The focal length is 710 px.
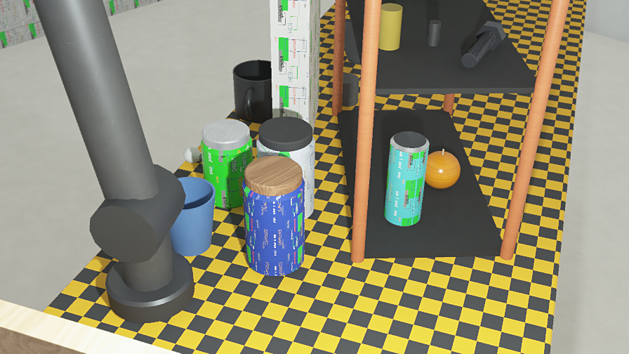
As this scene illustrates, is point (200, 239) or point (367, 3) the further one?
point (200, 239)

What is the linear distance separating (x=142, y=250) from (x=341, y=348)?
0.260 m

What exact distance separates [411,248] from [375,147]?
26.7cm

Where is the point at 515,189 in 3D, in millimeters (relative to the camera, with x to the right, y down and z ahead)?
(261, 17, 914)

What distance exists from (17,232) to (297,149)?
63.89 inches

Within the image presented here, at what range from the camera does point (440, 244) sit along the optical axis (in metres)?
0.990

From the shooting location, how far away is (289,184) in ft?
2.835

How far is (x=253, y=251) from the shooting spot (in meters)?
0.923

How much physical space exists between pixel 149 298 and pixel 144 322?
32mm

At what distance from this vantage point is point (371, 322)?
875 millimetres

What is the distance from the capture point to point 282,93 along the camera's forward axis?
111.0cm

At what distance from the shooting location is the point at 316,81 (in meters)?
1.250

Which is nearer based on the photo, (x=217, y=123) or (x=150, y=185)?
(x=150, y=185)

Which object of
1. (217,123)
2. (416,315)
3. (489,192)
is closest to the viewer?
(416,315)

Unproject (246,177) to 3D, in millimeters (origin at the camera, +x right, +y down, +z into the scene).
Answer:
(-85, 0, 876)

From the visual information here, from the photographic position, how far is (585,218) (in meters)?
2.373

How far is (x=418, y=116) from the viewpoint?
129.3cm

